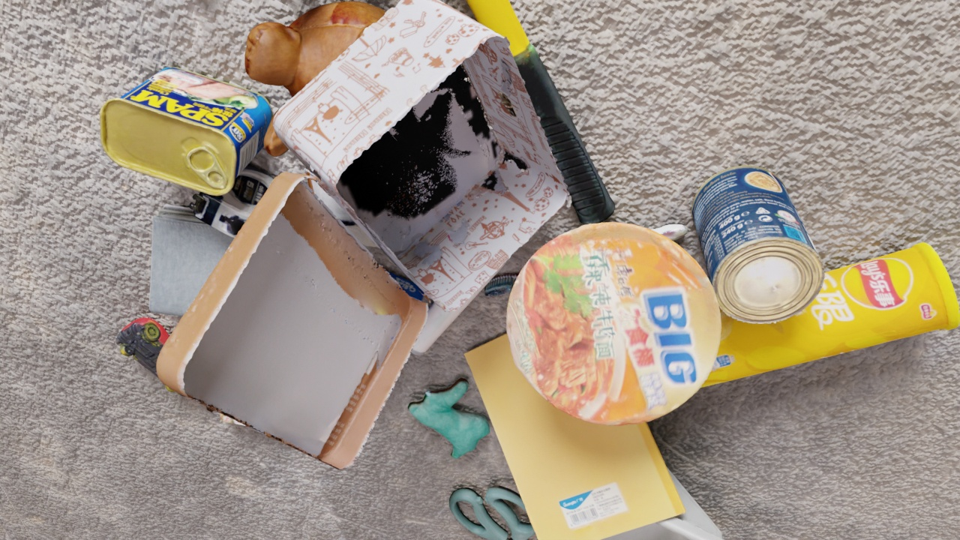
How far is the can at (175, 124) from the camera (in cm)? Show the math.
Edge pixels: (105, 102), (259, 152)
True span ≈ 12.7 cm
Span in the image = √((259 - 105)² + (152 - 102)²) = 162 px
Focal length ≈ 690 px
Distance = focal length · true span / span in the image = 690 · 12.7 / 162 = 54.1 cm
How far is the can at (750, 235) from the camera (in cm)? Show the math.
Edge pixels: (730, 168), (785, 320)
True span ≈ 12.1 cm
Span in the image = √((785 - 730)² + (320 - 168)²) = 162 px
Distance = focal length · true span / span in the image = 690 · 12.1 / 162 = 51.5 cm
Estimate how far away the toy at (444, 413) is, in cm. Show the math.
Edge pixels: (427, 391), (462, 456)
True span ≈ 7.8 cm
Span in the image = √((462 - 427)² + (456 - 391)²) = 74 px
Distance = focal length · true span / span in the image = 690 · 7.8 / 74 = 72.7 cm
